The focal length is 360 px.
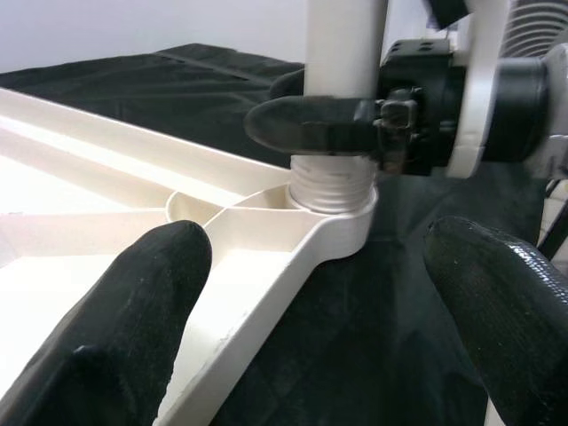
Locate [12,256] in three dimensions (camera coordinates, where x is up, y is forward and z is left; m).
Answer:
(-0.026, 0.208, 0.160)

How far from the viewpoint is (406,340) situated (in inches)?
7.13

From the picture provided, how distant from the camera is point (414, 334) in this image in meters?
0.184

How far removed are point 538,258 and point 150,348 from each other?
0.073m

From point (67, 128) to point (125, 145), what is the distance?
0.069 meters

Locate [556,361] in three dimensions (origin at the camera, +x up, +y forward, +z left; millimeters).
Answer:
(-24, 57, -43)

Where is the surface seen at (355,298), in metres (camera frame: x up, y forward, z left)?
(-0.048, 0.204, -0.038)

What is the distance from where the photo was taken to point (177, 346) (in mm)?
78

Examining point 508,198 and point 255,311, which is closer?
point 255,311

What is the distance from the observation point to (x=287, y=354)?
0.573ft

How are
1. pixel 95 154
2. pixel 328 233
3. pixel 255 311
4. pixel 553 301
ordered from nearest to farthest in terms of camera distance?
pixel 553 301 → pixel 255 311 → pixel 328 233 → pixel 95 154

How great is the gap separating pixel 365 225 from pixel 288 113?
0.090m

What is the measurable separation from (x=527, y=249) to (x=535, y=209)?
255 millimetres

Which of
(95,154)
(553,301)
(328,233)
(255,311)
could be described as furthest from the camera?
(95,154)

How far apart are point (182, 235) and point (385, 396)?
0.125 meters

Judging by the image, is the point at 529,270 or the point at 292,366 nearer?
the point at 529,270

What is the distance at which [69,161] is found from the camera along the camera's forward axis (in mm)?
272

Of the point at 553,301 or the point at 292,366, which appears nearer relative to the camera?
the point at 553,301

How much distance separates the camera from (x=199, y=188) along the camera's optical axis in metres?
0.241

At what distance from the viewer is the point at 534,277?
6.4cm

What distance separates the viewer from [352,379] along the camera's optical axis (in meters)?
0.165

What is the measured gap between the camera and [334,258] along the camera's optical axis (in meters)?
0.223

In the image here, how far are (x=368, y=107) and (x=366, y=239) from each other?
11.3cm
